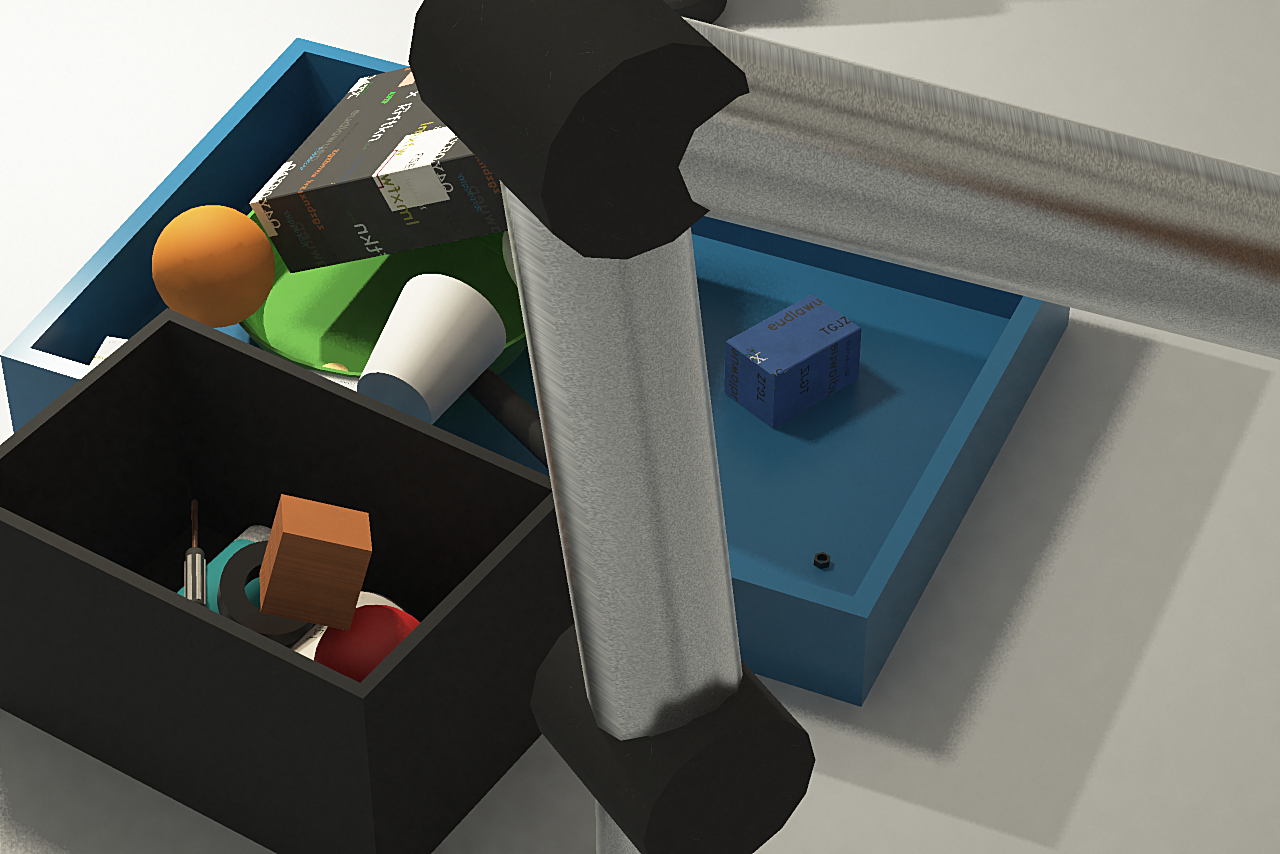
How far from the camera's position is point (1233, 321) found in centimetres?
136.4

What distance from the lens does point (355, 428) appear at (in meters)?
1.878

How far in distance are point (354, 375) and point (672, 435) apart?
67.5 cm

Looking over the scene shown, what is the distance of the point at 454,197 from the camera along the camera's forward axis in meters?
2.050

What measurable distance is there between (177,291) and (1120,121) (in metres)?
0.741

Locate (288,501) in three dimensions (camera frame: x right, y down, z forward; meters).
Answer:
(-0.198, 0.042, 1.783)

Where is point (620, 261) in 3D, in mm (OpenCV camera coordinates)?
(-8, -71, 1348)

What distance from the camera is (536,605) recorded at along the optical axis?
5.976 feet

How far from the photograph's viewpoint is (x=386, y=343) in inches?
79.02

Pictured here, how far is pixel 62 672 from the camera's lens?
1.844 meters

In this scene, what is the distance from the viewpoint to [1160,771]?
73.64 inches

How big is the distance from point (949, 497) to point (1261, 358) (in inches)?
12.00

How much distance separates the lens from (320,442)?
190.5 cm

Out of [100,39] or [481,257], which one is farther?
[100,39]

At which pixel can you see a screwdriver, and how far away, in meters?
(195, 565), 1.915 meters

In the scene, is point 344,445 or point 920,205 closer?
point 920,205

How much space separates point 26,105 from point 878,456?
0.740 m

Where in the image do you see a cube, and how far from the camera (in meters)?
(315, 562), 1.753 meters

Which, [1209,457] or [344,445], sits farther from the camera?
[1209,457]
